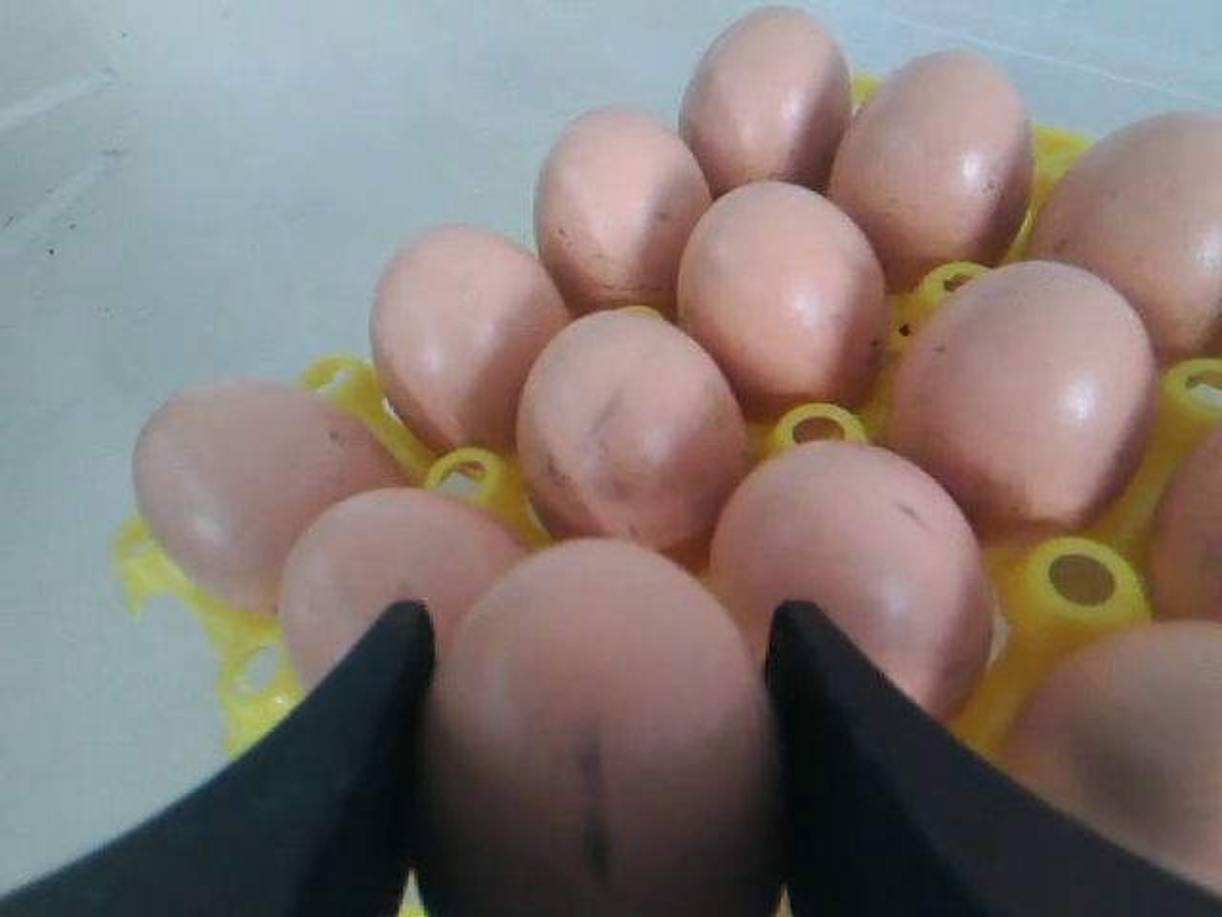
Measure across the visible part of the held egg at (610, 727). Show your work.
Real span ~ 3.5 cm
Endpoints: (424, 727), (772, 727)
Apparent span = 772 - 424 = 348 px
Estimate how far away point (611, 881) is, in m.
0.081
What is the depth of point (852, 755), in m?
0.087
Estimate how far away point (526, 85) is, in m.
0.367
